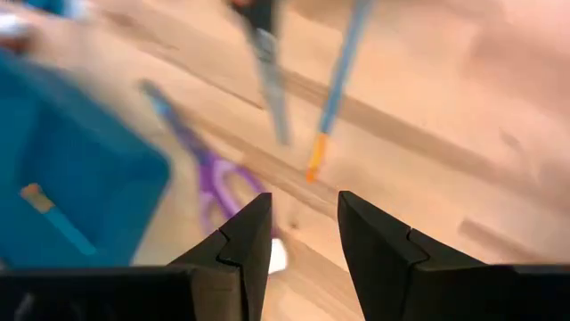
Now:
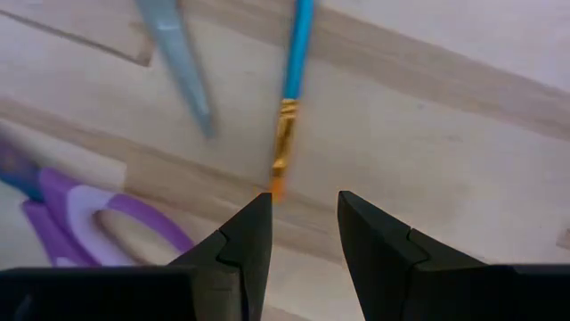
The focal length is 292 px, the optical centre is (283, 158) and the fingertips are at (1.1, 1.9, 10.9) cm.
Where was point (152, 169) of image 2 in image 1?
[255, 157]
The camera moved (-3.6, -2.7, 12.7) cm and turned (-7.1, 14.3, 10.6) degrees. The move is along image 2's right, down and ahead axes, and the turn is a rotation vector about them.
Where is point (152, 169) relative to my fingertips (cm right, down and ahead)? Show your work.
Match in image 1: (255, 157)
Lens distortion: small
Corrected for the turn = (255, 157) rotated by (7.1, -14.3, -10.6) degrees = (175, 132)
Disparity in y = 132 - 169 = -37 px
Pixels from centre = 132 - 158 = -26 px
Depth = (focal length · move down - pixels from centre · move ahead) / disparity = (292 · (-2.7) - (-26) · 12.7) / (-37) = (-788.4 - (-330.2)) / (-37) = -458.2 / (-37) = 12.4 cm
Right of the camera = (x - centre x) · depth / focal length = (152 - 283) · 12.4 / 292 = -5.6 cm
Down from the camera = (y - centre y) · depth / focal length = (169 - 158) · 12.4 / 292 = 0.5 cm
From the fingertips = (right, down, depth) - fingertips = (-5.6, 0.5, 12.4) - (1.1, 1.9, 10.9) = (-6.7, -1.4, 1.5) cm
Between the fingers? no
